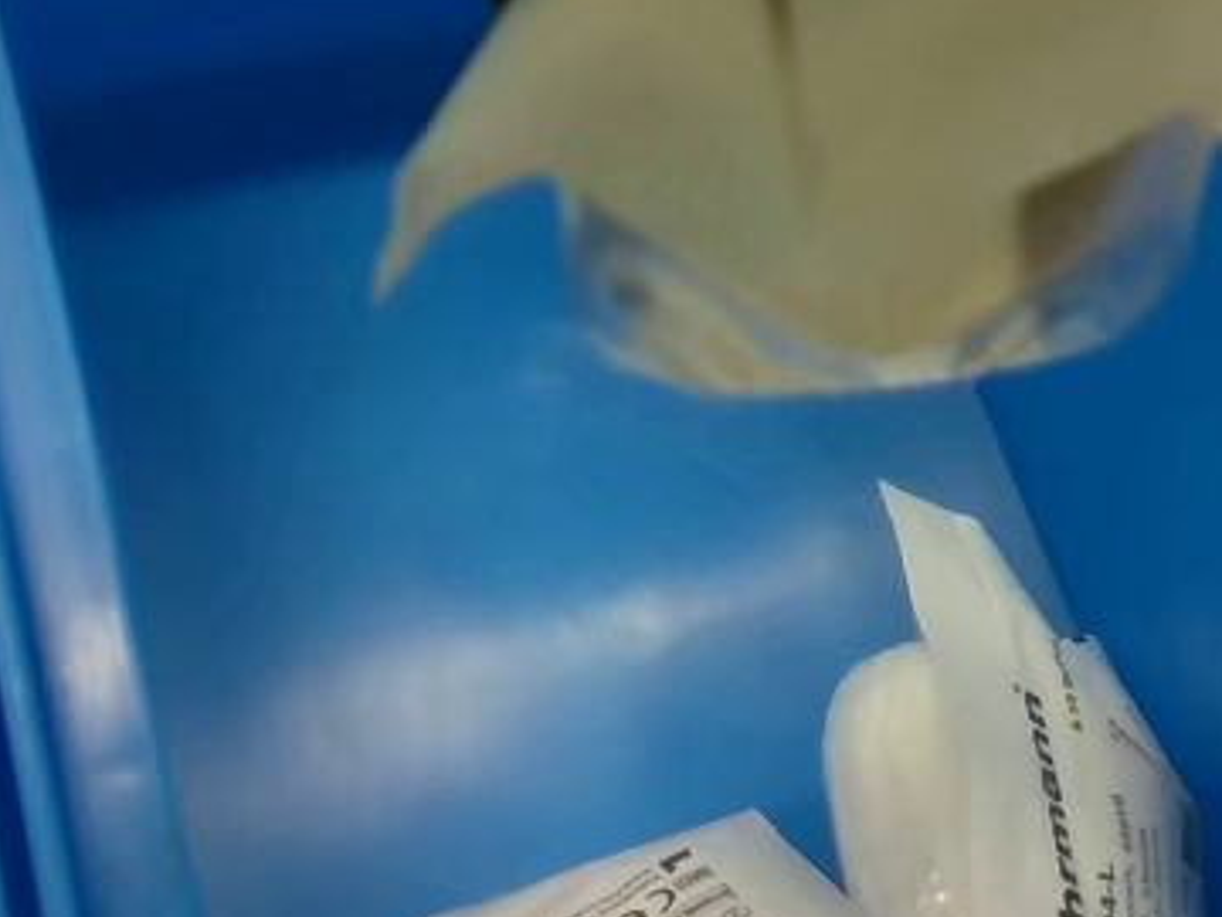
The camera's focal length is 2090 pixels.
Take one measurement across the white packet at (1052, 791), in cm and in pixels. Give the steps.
Physical span ≈ 4.5 cm
Opposite edges: (833, 810), (1178, 781)
Span in pixels = √((1178 - 833)² + (810 - 781)²) = 346 px
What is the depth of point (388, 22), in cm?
32.6
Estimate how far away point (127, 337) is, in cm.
31.8
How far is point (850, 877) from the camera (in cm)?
25.6
